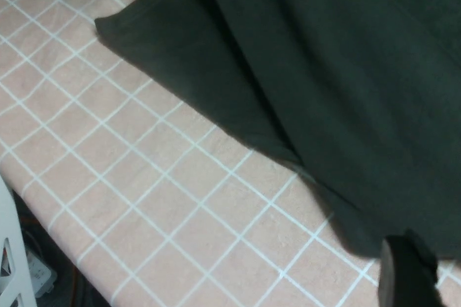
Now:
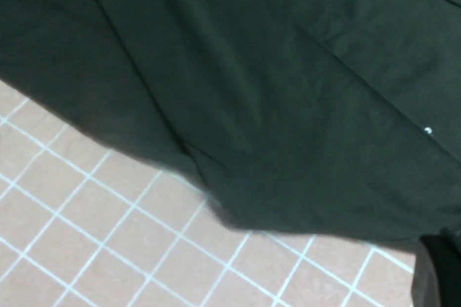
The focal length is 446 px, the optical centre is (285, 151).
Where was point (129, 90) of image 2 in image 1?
[272, 97]
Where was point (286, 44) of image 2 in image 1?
[428, 57]
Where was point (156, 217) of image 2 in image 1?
[291, 216]
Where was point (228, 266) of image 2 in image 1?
[363, 274]
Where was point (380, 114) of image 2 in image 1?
out of view
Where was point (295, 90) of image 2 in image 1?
[437, 102]
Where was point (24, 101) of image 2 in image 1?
[180, 104]
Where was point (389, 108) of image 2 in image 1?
out of view
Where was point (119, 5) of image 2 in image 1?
[267, 22]
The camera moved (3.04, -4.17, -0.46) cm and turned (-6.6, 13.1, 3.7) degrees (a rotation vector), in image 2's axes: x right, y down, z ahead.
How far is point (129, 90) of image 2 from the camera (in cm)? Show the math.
Match in image 1: (272, 97)
Lens distortion: small
Without the rotation = (272, 97) rotated by (6.6, -13.1, -3.7) degrees = (160, 45)
Parallax in y = 45 - 90 = -45 px
Pixels from centre = 45 - 151 = -106 px
Depth = (focal length * move down - pixels from centre * move ahead) / parallax = (446 * (-4.17) - (-106) * (-0.46)) / (-45) = (-1859.82 - 48.76) / (-45) = -1908.58 / (-45) = 42.4 cm
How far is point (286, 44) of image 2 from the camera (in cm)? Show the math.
Match in image 1: (428, 57)
Lens distortion: small
Without the rotation = (428, 57) rotated by (6.6, -13.1, -3.7) degrees = (316, 1)
Parallax in y = 1 - 44 = -43 px
Pixels from centre = 1 - 151 = -150 px
Depth = (focal length * move down - pixels from centre * move ahead) / parallax = (446 * (-4.17) - (-150) * (-0.46)) / (-43) = (-1859.82 - 69) / (-43) = -1928.82 / (-43) = 44.9 cm
